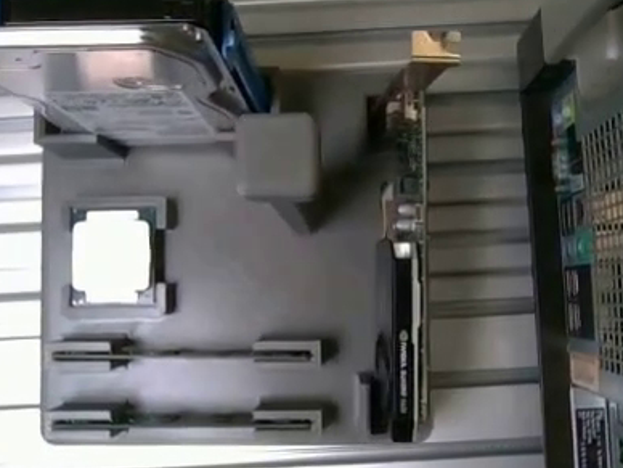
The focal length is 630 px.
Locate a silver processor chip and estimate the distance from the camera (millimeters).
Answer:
(116,258), 346 millimeters

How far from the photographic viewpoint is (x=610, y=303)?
276 millimetres

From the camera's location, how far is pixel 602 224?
28.2cm

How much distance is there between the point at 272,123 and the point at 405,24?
18.7cm

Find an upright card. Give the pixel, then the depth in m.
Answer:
(402, 295), 0.276 m

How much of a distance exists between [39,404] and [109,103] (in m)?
0.188

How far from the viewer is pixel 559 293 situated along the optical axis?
13.18 inches

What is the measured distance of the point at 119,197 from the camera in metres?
0.363

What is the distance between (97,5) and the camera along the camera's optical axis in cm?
21.8

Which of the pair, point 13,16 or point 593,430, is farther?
point 593,430

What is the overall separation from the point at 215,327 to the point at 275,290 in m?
0.039

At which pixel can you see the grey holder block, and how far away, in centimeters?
[214, 262], 35.7 centimeters

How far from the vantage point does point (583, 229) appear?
11.99 inches

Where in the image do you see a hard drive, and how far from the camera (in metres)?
[103,63], 0.237 metres

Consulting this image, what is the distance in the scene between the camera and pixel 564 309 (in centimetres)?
33.4

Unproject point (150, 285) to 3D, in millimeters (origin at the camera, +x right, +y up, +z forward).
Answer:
(-87, -28, 345)

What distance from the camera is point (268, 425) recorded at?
324 mm

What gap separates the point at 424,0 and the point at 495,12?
1.64 inches

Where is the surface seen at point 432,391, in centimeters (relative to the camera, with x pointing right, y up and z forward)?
(6.9, -8.9, 35.0)

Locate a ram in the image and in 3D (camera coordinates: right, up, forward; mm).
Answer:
[183, 353], at (-70, -65, 347)

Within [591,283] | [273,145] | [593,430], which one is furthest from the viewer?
[593,430]

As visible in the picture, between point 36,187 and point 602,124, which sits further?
point 36,187
